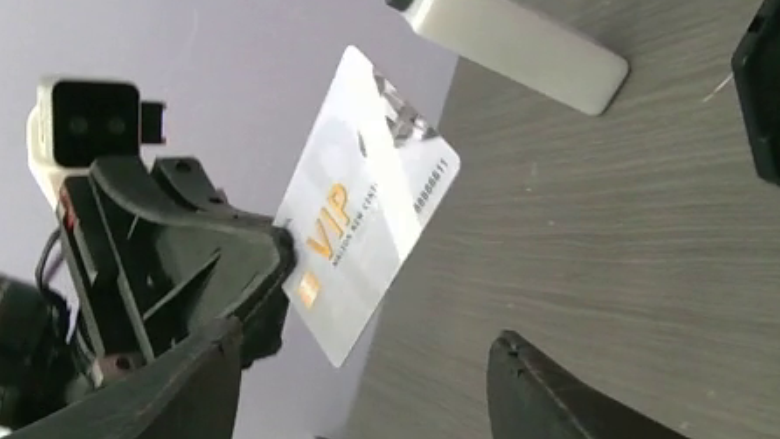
Give the depth of the white card located at (376, 172) relative to the camera.
(a) 8 inches (b) 4 inches
(a)
